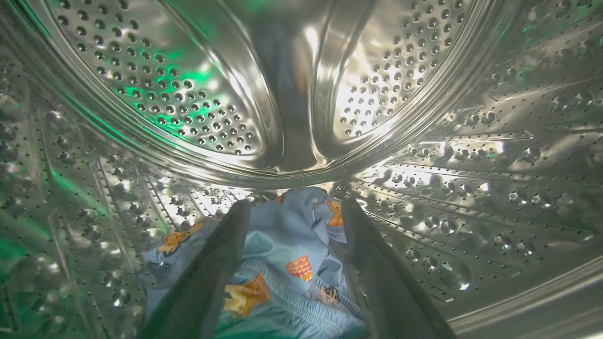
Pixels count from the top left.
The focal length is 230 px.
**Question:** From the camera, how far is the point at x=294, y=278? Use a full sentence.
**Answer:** The point at x=294, y=278 has a depth from the camera of 0.142 metres.

